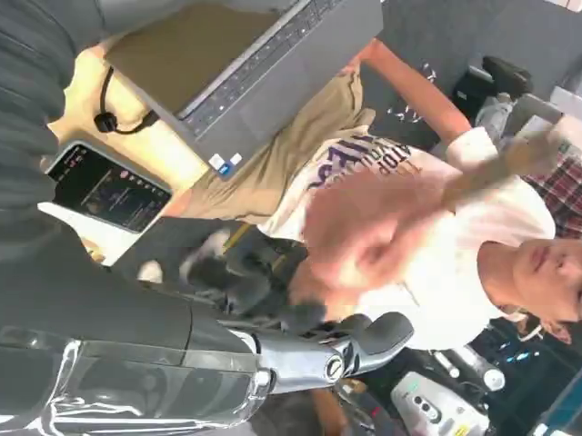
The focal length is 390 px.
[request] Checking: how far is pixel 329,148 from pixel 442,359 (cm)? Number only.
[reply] 131.5
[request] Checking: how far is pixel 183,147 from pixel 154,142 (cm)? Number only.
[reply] 4.4
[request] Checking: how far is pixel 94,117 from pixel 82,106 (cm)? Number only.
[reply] 1.8
